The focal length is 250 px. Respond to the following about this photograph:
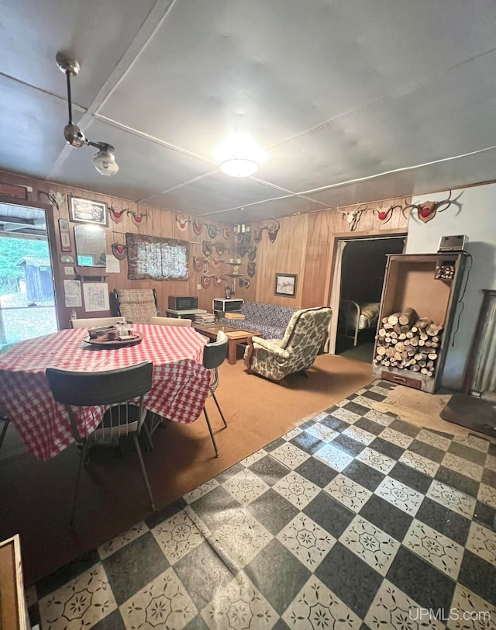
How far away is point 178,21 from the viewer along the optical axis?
109 cm

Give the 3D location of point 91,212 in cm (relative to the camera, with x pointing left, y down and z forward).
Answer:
(235, -154, 371)

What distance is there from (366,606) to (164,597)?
0.85 metres

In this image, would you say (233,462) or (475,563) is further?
(233,462)

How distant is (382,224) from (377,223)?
0.07m

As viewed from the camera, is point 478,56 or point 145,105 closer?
point 478,56

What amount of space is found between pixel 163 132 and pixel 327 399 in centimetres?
297

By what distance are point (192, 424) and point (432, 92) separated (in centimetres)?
289

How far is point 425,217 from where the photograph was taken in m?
3.20

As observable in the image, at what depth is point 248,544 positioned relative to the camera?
1264mm

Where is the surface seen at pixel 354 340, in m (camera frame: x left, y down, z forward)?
(-2.14, 0.51, 4.99)

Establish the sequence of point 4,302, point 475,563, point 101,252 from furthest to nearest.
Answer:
point 4,302
point 101,252
point 475,563

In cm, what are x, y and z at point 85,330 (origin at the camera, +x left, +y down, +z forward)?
(154, 14, 236)

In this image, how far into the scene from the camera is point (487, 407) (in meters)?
2.68

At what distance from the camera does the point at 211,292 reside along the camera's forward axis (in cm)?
546

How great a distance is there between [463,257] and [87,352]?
3.87 meters

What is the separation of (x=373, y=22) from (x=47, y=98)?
1960mm

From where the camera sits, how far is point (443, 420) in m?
2.45

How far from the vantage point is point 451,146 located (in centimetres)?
202

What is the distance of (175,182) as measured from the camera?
10.3 feet

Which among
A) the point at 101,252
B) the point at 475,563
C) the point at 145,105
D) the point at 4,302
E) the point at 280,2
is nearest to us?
the point at 280,2

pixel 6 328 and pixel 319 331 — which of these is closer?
pixel 319 331

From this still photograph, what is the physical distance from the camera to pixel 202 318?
4.45m
